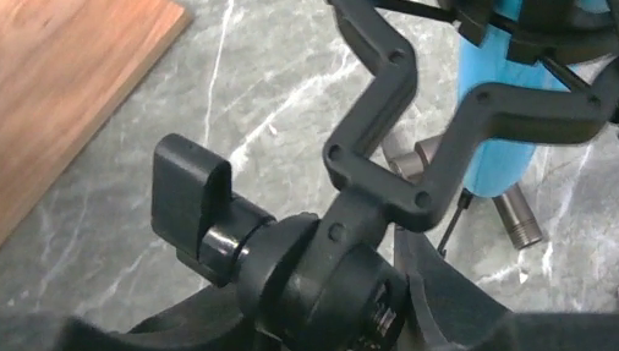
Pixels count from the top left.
the surface at (403, 137) z distance from camera: 355 mm.
the surface at (403, 137) to the surface at (190, 107) straight line: 159 mm.
proximity winner the surface at (447, 318) vs the surface at (431, 28): The surface at (447, 318).
the surface at (70, 108) camera distance: 406 mm.
Euclidean the surface at (447, 318)–the surface at (431, 28): 342 mm.
the surface at (186, 132) depth from viewpoint: 395 mm.
measured depth of the surface at (297, 3): 413 mm.
camera-to-surface at (190, 107) distance: 401 mm.
